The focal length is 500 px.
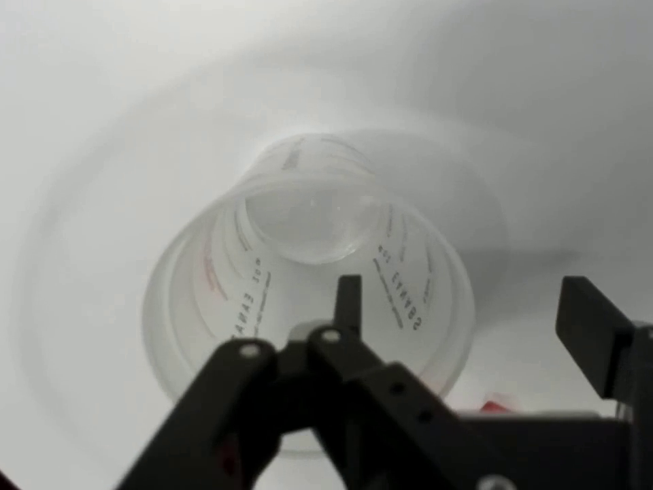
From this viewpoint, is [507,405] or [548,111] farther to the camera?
[507,405]

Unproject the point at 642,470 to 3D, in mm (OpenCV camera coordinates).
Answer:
(46, 33, 69)

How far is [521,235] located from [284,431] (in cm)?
18.7

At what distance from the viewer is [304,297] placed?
10.47 inches

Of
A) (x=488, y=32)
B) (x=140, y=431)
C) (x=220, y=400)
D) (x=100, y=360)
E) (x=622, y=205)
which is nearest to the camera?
(x=220, y=400)

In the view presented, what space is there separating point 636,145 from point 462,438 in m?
0.224

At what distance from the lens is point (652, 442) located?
0.075 m

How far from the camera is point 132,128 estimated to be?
238 millimetres

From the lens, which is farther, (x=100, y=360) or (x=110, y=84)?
(x=100, y=360)

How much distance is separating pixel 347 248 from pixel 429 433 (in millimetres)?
182

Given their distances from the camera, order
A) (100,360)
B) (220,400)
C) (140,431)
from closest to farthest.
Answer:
(220,400)
(100,360)
(140,431)

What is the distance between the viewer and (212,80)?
0.228 metres

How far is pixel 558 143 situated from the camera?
0.239 meters

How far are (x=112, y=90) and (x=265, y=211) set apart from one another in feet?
0.281

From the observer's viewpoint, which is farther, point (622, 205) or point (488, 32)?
point (622, 205)

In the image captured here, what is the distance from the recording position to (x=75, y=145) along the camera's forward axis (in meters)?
0.241

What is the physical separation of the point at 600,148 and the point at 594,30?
0.182ft

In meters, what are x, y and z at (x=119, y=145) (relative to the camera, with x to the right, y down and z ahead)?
(-0.095, -0.046, 0.241)

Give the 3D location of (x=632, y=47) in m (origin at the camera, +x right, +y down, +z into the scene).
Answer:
(0.141, -0.091, 0.220)

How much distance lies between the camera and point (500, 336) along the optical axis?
286 millimetres

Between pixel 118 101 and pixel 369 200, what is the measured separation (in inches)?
4.83

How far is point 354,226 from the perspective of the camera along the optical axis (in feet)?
0.841

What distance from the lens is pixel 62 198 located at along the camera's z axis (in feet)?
0.827
